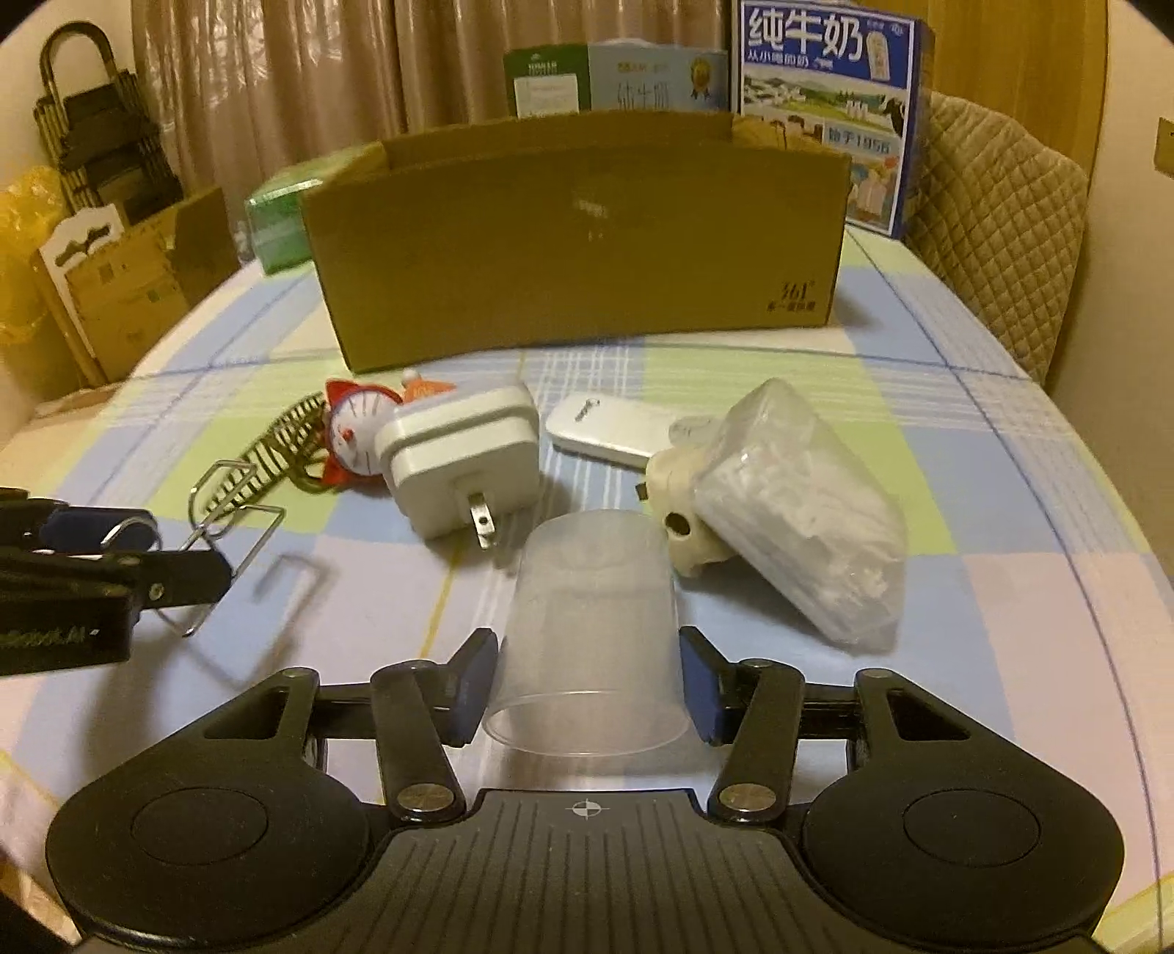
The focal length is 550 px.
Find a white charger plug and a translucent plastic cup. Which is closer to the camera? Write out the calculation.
White charger plug: pixel (458, 455), depth ≈ 19.1 cm
Translucent plastic cup: pixel (588, 671), depth ≈ 11.4 cm
Compare the depths: 11.4 < 19.1
Closer to the camera: translucent plastic cup
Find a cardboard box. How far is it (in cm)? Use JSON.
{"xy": [507, 233], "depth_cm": 28.5}
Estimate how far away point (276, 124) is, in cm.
117.9
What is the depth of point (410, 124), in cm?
118.1
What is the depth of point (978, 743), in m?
0.058
